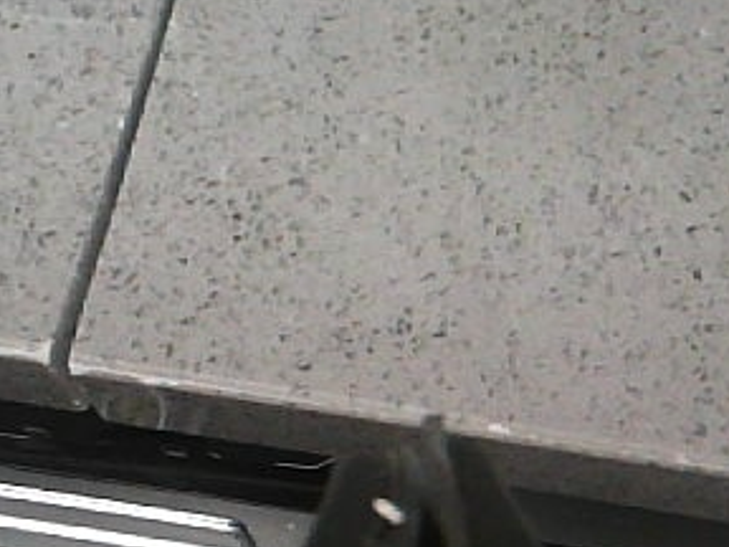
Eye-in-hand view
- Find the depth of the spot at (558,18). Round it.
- 31 centimetres
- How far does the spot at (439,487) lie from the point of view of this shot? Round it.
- 10 centimetres
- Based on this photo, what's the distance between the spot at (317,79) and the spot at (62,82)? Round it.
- 6 centimetres
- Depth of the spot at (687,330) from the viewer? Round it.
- 28 centimetres
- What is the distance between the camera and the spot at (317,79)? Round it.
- 31 centimetres
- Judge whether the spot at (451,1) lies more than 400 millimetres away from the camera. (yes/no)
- no
